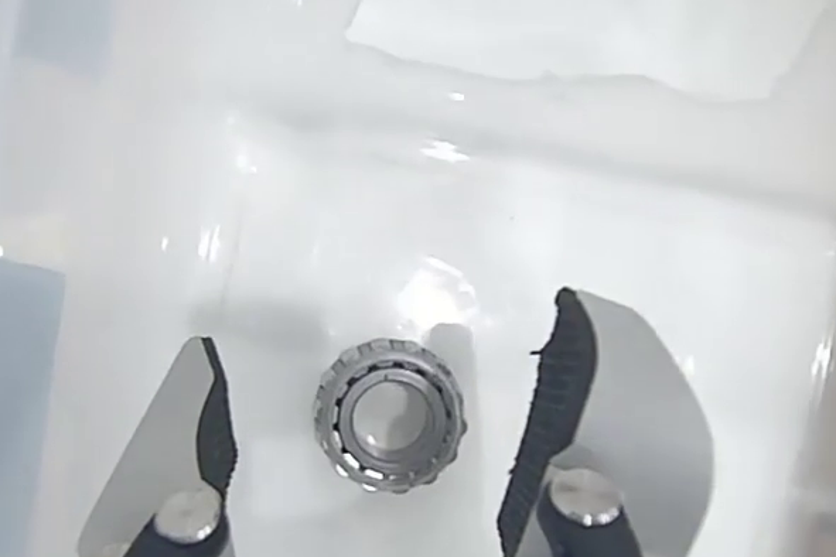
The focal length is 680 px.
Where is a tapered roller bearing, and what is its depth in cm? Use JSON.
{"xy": [391, 427], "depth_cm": 16.7}
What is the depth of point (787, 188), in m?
0.17
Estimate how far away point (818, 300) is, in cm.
17.5
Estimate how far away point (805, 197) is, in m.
0.17
